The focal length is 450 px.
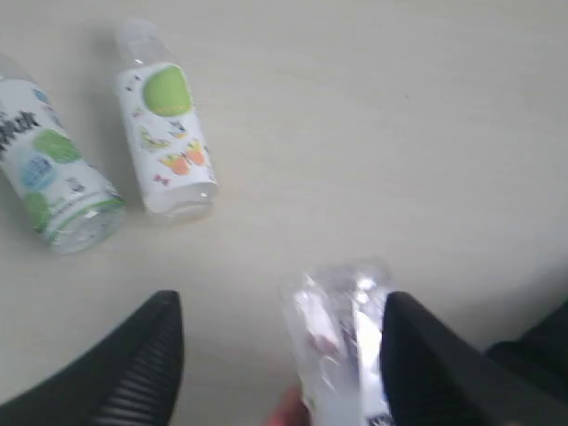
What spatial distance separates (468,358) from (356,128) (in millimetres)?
378

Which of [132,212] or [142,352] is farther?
[132,212]

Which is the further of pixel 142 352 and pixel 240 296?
pixel 240 296

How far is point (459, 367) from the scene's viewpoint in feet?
0.271

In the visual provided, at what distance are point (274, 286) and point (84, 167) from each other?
0.628 feet

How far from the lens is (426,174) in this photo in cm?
43.9

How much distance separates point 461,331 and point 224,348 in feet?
0.686

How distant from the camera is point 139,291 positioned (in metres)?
0.409

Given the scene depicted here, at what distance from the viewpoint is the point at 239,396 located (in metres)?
0.391

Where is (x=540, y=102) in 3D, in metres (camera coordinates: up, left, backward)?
(0.111, -0.257, -0.459)

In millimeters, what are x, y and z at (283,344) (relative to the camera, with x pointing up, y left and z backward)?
(-115, 0, -402)

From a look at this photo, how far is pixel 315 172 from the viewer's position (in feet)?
1.430

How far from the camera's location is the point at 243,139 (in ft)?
1.445

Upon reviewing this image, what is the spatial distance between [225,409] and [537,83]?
432 millimetres

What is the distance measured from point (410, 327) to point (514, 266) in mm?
374

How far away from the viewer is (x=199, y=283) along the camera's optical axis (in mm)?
412

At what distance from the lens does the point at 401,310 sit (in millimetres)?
105

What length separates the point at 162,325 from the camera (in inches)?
3.94

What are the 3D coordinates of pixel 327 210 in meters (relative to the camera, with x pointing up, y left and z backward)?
(0.002, -0.041, -0.429)

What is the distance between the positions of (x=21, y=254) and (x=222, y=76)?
249 mm

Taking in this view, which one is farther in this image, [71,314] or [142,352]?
[71,314]
